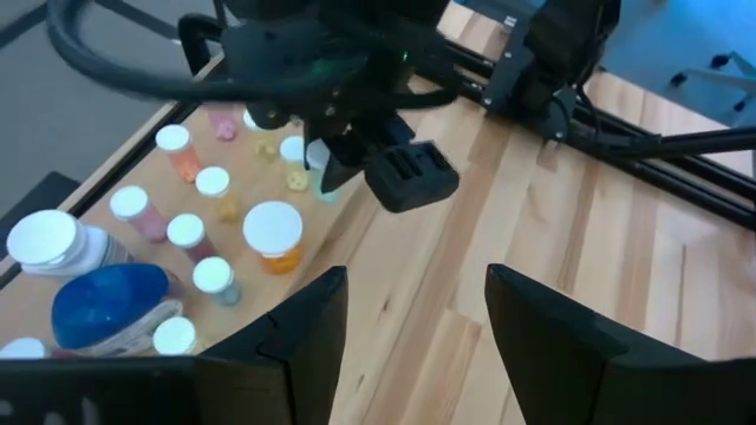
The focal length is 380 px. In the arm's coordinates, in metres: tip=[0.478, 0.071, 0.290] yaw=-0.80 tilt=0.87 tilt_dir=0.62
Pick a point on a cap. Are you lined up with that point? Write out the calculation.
Cap: pixel (272, 229)
Going straight down, the gripper lands at: (339, 384)
Offset right in the image: about -0.067 m
Offset up in the image: about 0.099 m
Image right, in the arm's axes = (cos(yaw), sin(yaw)) = (cos(-0.80), sin(-0.80)) = (0.697, -0.717)
Image up, in the arm's axes = (-sin(yaw), cos(yaw)) = (0.717, 0.697)
Move = offset right * image right + offset up * image up = -0.067 * (0.697, -0.717) + 0.099 * (0.717, 0.697) = (0.024, 0.117) m
Target = tip + move = (0.478, 0.071) + (0.024, 0.117) = (0.502, 0.188) m
Length of the move = sqrt(0.024^2 + 0.117^2) = 0.119 m
Lined up (within 0.02 m)? 0.119 >= 0.02, so no
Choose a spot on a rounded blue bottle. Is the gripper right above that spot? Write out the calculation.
Rounded blue bottle: pixel (111, 306)
Going straight down, the gripper lands at: (339, 384)
Offset right in the image: about -0.155 m
Offset up in the image: about 0.030 m
Image right, in the arm's axes = (cos(yaw), sin(yaw)) = (cos(-0.80), sin(-0.80)) = (0.697, -0.717)
Image up, in the arm's axes = (-sin(yaw), cos(yaw)) = (0.717, 0.697)
Move = offset right * image right + offset up * image up = -0.155 * (0.697, -0.717) + 0.030 * (0.717, 0.697) = (-0.087, 0.132) m
Target = tip + move = (0.478, 0.071) + (-0.087, 0.132) = (0.391, 0.203) m
Length of the move = sqrt((-0.087)^2 + 0.132^2) = 0.158 m
Lined up (within 0.02 m)? 0.158 >= 0.02, so no
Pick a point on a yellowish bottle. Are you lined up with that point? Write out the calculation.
Yellowish bottle: pixel (214, 178)
Going straight down, the gripper lands at: (339, 384)
Offset right in the image: about -0.119 m
Offset up in the image: about 0.144 m
Image right, in the arm's axes = (cos(yaw), sin(yaw)) = (cos(-0.80), sin(-0.80)) = (0.697, -0.717)
Image up, in the arm's axes = (-sin(yaw), cos(yaw)) = (0.717, 0.697)
Move = offset right * image right + offset up * image up = -0.119 * (0.697, -0.717) + 0.144 * (0.717, 0.697) = (0.020, 0.186) m
Target = tip + move = (0.478, 0.071) + (0.020, 0.186) = (0.498, 0.257) m
Length of the move = sqrt(0.020^2 + 0.186^2) = 0.187 m
Lined up (within 0.02 m)? 0.187 >= 0.02, so no
